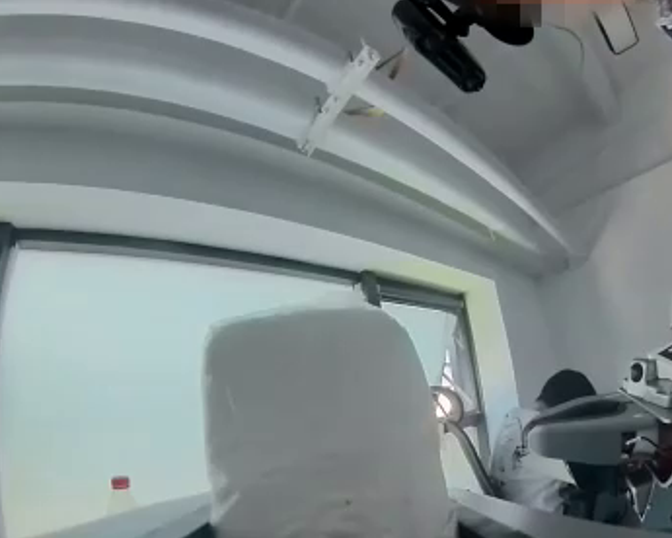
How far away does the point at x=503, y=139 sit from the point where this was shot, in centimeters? About 270.0cm.
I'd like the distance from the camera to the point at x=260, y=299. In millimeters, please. About 1393mm.
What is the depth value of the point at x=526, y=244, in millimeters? About 1975mm.
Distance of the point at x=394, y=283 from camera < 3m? Yep.
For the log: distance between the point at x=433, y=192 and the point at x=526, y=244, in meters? About 1.070m.
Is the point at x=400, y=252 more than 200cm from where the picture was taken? Nope.
